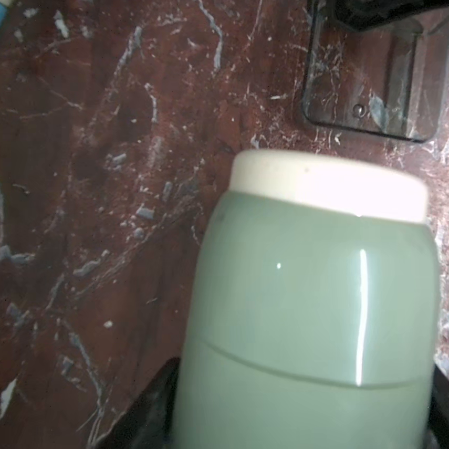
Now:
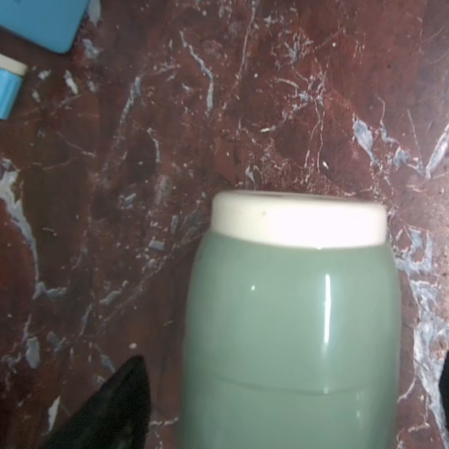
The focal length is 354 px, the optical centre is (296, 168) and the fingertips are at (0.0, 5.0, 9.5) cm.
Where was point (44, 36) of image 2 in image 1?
out of view
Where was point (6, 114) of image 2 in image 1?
out of view
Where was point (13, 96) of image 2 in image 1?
out of view
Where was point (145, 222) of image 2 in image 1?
[134, 187]
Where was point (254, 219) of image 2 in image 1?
[292, 176]
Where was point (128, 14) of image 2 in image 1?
out of view
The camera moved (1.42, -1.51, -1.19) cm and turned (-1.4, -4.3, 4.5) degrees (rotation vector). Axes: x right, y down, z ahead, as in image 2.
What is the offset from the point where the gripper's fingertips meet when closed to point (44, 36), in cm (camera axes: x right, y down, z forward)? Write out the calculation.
Match in image 1: out of view, so can't triangulate
Estimated depth ≈ 14.9 cm
Right of the camera ≈ -10.6 cm
Down from the camera ≈ -5.2 cm
From the fingertips = (right, down, depth) - fingertips = (-10.6, -5.2, 14.9) - (0.0, 5.0, 9.5) = (-10.6, -10.2, 5.4) cm
Between the fingers? no
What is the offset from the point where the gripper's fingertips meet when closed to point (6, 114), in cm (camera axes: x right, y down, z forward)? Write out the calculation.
Match in image 1: out of view, so can't triangulate
Estimated depth ≈ 15.1 cm
Right of the camera = (x - centre x) · depth / focal length = (6 - 296) · 15.1 / 354 = -12.4 cm
Down from the camera = (y - centre y) · depth / focal length = (114 - 168) · 15.1 / 354 = -2.3 cm
From the fingertips = (right, down, depth) - fingertips = (-12.4, -2.3, 15.1) - (0.0, 5.0, 9.5) = (-12.4, -7.3, 5.6) cm
Between the fingers? no
